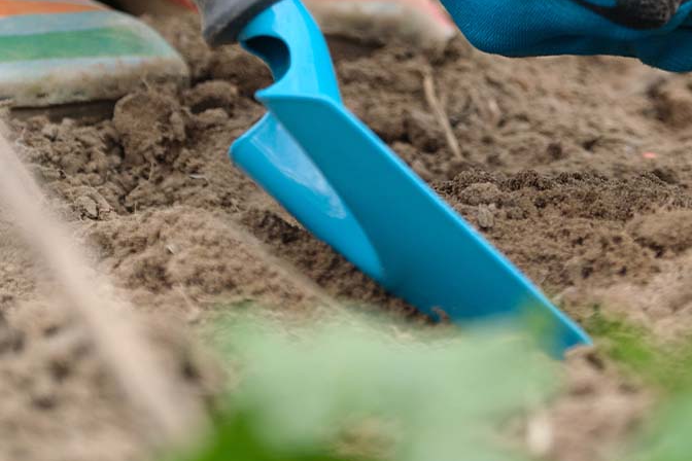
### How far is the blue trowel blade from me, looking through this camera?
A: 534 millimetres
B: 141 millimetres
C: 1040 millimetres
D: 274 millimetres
A

